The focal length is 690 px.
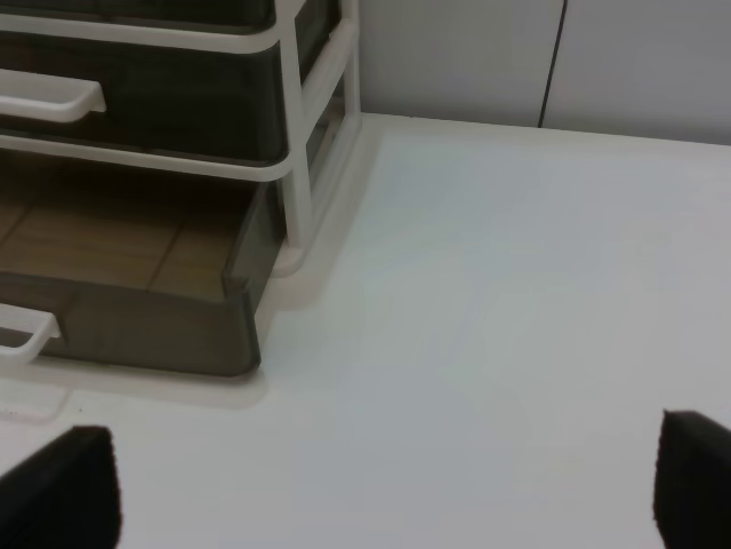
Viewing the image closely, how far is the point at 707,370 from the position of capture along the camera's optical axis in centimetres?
45.9

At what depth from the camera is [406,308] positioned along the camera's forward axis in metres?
0.501

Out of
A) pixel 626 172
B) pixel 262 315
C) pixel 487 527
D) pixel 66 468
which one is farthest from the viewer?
pixel 626 172

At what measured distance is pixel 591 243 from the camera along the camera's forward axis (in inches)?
21.53

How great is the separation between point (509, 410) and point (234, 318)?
18.2 cm

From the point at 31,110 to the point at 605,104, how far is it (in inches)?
19.82

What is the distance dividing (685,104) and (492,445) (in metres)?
0.417

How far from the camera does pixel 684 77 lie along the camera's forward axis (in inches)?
24.98

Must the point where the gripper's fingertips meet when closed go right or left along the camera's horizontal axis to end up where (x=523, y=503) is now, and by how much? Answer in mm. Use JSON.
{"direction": "right", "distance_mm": 87}

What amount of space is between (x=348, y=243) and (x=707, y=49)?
14.40 inches

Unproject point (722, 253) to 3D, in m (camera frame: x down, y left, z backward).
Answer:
(-0.020, -0.277, -0.537)

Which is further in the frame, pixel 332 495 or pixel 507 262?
pixel 507 262

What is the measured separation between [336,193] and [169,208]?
0.457 feet

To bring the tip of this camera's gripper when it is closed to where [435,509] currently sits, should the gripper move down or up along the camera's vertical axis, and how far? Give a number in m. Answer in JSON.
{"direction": "down", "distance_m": 0.100}

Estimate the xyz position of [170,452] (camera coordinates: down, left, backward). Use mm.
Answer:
(105, 117, -420)

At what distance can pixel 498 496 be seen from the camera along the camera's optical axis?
397 millimetres

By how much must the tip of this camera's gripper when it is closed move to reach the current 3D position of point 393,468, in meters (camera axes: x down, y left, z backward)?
(0.082, -0.013, -0.291)

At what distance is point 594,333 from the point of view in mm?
482

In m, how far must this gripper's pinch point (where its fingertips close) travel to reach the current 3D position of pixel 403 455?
0.307

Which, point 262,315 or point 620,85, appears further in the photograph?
point 620,85

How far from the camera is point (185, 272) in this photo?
506mm

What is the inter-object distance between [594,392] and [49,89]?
0.387 m

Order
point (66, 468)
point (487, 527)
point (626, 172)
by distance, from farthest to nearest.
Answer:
point (626, 172) > point (487, 527) > point (66, 468)

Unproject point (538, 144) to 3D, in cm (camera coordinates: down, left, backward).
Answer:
(-12.5, -16.3, -64.3)

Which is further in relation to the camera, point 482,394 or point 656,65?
point 656,65

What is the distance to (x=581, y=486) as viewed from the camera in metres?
0.402

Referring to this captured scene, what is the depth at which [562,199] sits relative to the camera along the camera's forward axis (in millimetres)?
586
